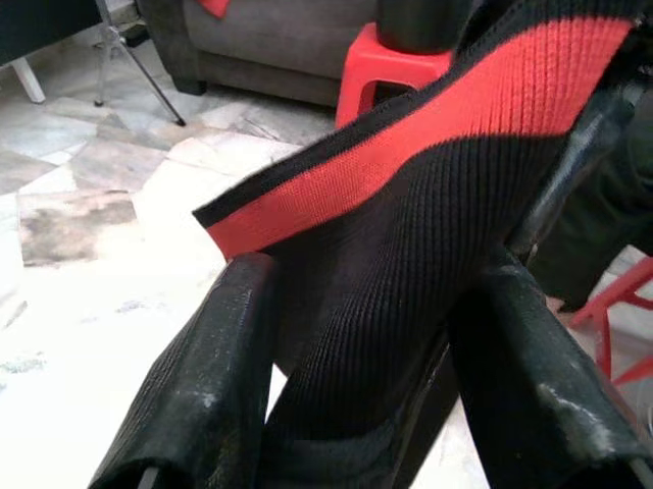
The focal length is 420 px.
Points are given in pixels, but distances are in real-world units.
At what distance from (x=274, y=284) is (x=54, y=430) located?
97.9 centimetres

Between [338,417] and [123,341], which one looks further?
[123,341]

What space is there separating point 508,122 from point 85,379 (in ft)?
3.427

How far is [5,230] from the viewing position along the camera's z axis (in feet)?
3.841

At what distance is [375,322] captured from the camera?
66mm

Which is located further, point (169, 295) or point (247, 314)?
point (169, 295)

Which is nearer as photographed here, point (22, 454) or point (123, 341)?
point (22, 454)

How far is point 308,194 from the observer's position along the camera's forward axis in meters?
0.103

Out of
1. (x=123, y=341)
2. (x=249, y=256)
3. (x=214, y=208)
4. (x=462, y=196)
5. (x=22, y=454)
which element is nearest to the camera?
(x=462, y=196)

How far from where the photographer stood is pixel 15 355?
3.016 ft

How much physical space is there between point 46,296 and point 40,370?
20.5cm

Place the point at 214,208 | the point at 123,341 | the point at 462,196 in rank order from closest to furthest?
the point at 462,196 < the point at 214,208 < the point at 123,341

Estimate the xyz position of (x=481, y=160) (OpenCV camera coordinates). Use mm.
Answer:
(22, -12, 62)

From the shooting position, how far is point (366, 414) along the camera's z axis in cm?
7.4

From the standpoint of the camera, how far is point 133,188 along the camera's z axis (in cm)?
131.1

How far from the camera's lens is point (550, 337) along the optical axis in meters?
0.062

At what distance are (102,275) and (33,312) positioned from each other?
0.171 m

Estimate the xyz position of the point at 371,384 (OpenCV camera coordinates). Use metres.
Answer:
(0.007, 0.024, 0.070)

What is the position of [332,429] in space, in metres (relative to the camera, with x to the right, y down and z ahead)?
(0.000, 0.034, 0.075)

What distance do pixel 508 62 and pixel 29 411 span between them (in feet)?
3.540

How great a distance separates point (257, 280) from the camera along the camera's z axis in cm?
8.1

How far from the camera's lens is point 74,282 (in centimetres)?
105.6

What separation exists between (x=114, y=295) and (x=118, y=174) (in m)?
0.515
